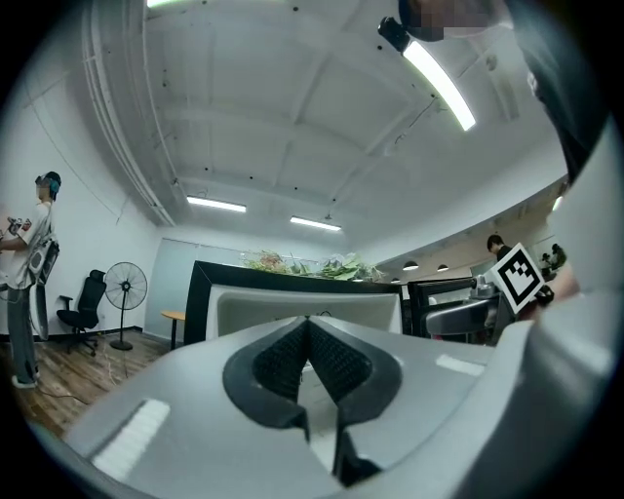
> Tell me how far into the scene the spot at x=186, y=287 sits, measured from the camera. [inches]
115.1
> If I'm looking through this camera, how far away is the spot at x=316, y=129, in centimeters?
223.0
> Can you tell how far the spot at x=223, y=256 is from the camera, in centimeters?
363.0
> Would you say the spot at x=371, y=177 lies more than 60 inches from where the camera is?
Yes
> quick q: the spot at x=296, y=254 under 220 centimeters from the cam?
No
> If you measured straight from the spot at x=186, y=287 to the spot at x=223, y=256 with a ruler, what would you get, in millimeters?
1234
